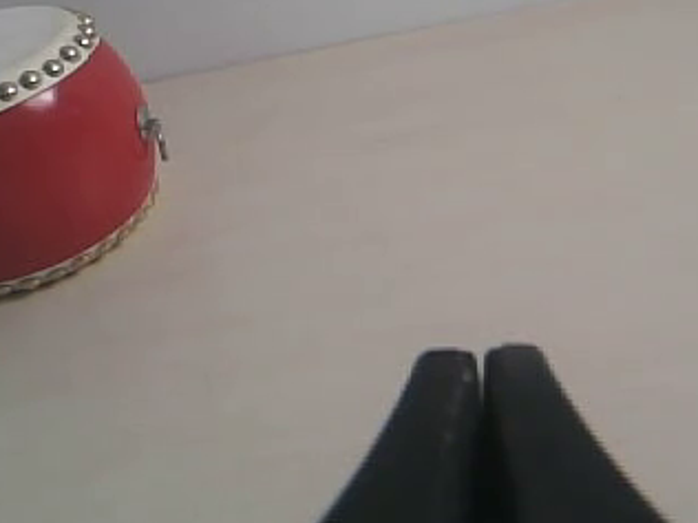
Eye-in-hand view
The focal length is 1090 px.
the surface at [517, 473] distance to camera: 9.2 cm
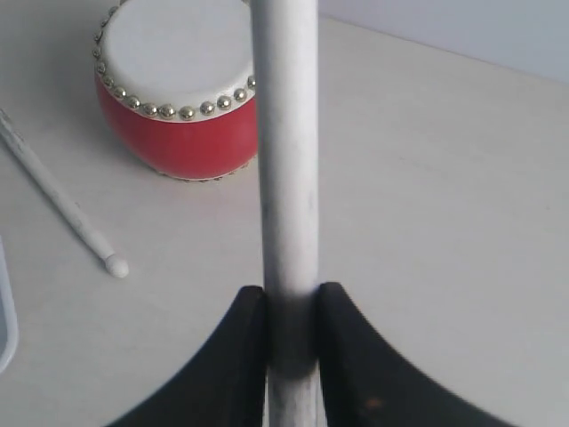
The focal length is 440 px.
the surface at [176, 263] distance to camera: 33.9 cm
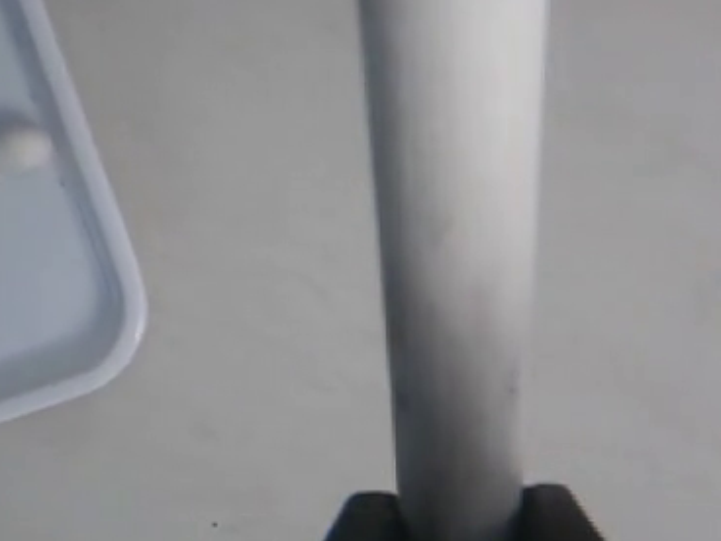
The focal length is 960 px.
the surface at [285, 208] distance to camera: 30.3 cm
